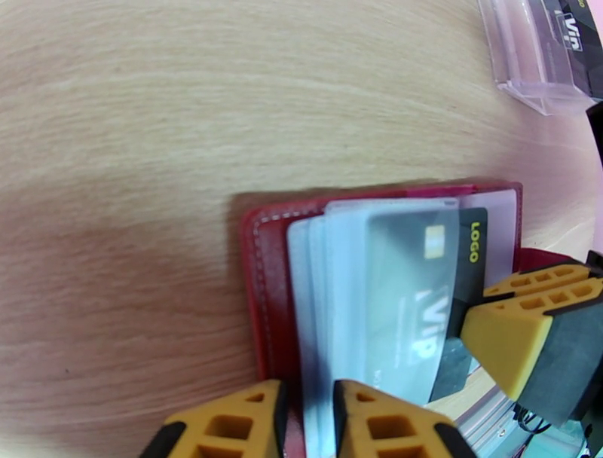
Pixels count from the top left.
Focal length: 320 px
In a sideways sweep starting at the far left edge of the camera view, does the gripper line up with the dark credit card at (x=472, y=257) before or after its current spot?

After.

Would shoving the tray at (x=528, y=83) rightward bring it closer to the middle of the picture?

No.

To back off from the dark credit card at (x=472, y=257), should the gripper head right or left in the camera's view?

Left.

